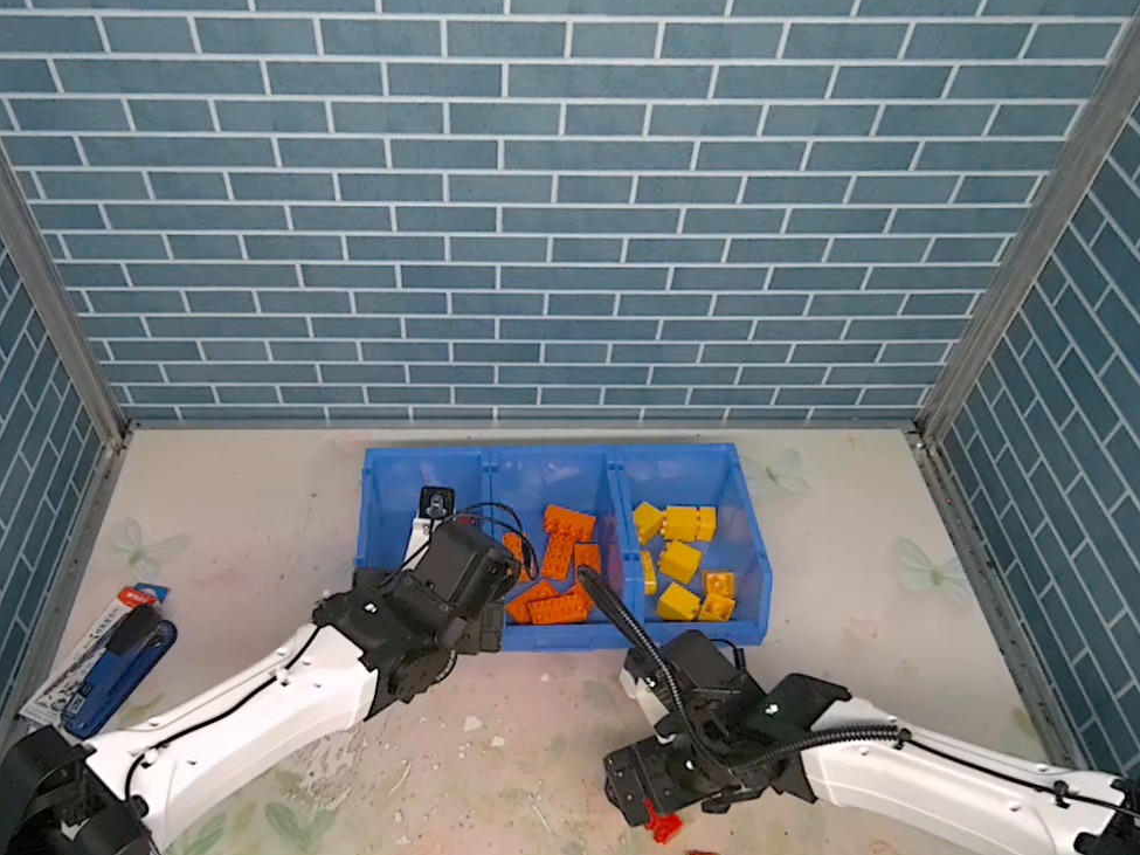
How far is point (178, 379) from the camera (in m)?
1.225
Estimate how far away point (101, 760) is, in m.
0.458
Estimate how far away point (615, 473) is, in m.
1.046
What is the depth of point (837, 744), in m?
0.572
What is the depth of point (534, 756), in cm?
93.2
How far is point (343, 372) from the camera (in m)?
1.218
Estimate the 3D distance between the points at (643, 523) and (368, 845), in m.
0.505
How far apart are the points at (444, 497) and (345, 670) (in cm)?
23.5
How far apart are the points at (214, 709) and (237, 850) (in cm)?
43.9
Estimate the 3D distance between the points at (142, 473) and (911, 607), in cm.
103.0
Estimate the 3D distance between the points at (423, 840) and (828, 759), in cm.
44.6
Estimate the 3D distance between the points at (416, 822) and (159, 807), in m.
0.477
